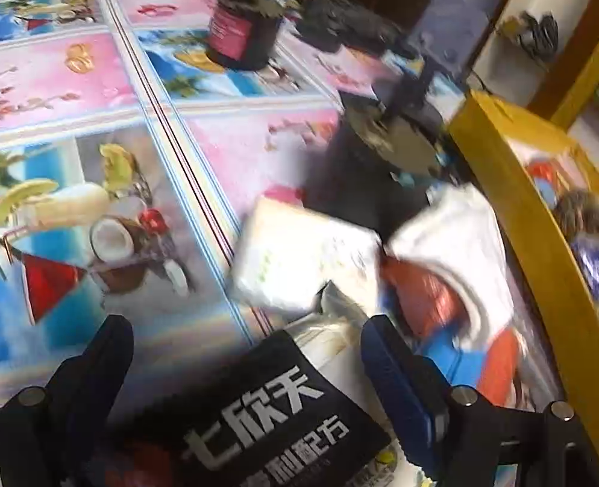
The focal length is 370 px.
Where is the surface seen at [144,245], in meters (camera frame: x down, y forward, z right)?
(0.001, 0.157, -0.069)

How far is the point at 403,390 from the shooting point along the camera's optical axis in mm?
85

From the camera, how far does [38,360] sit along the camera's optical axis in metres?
0.110

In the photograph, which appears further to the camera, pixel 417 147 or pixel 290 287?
pixel 417 147

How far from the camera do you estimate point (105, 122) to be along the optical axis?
19.3 cm

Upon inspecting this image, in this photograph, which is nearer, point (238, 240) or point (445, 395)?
point (445, 395)

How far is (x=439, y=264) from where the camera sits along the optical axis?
0.158 meters

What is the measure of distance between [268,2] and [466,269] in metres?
0.255

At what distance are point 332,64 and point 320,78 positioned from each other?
47 mm

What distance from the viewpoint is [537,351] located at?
205 millimetres

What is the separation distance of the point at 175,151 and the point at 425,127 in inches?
5.59

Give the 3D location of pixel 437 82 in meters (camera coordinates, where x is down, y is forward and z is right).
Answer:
(-0.203, 0.425, 0.185)

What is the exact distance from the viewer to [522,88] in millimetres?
1162

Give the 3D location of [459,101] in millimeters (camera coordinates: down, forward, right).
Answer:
(-171, 409, 205)

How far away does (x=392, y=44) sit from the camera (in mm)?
396

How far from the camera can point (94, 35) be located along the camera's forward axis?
9.87 inches

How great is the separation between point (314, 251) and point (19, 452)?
0.134m

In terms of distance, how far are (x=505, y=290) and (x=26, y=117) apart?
285 millimetres

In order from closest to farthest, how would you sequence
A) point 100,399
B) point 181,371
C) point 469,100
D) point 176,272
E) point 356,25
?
point 100,399 < point 181,371 < point 176,272 < point 469,100 < point 356,25

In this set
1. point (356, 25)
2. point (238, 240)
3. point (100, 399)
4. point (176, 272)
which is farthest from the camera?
point (356, 25)

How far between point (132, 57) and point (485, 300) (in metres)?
0.288

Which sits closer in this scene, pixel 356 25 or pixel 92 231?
pixel 92 231

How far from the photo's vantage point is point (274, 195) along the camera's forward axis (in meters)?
0.202
